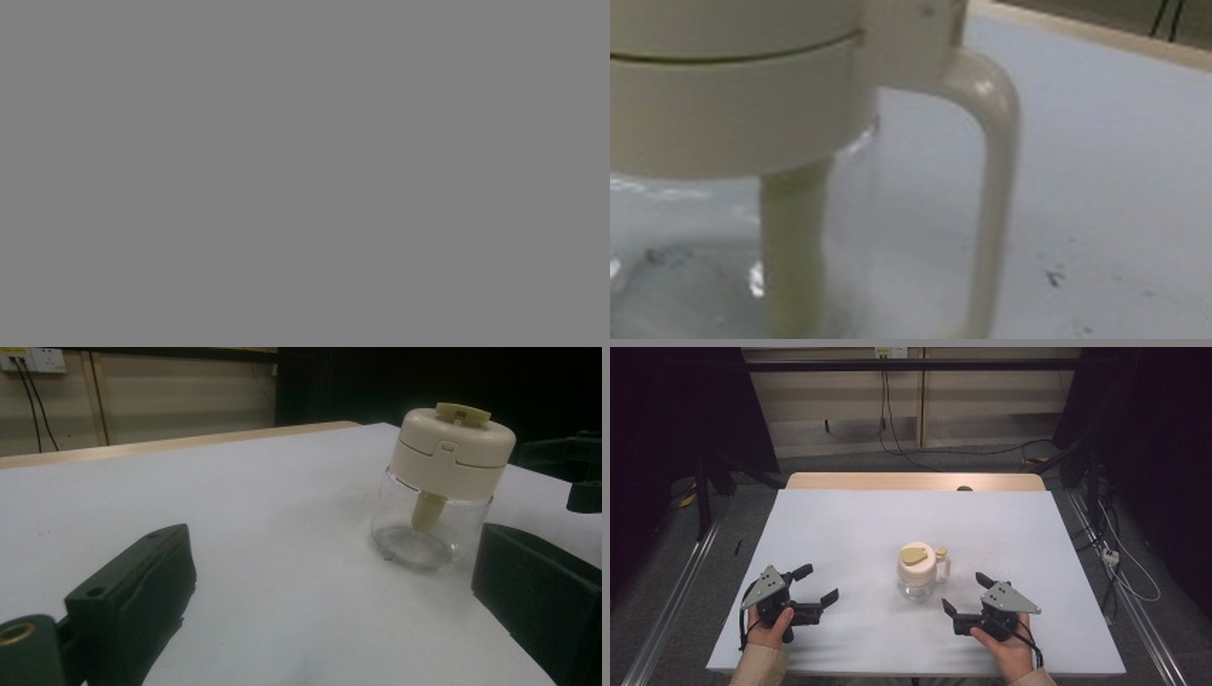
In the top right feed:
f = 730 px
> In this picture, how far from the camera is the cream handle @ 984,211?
Around 16.6 centimetres
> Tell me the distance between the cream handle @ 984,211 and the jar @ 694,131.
Around 6.7 centimetres
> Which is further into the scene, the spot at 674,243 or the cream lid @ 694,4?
The spot at 674,243
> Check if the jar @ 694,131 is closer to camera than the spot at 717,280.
Yes
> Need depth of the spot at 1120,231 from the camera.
Around 27.0 centimetres
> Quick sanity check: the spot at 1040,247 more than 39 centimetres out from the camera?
No
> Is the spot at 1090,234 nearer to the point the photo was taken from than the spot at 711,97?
No
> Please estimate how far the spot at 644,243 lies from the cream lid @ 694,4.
Around 5.7 centimetres
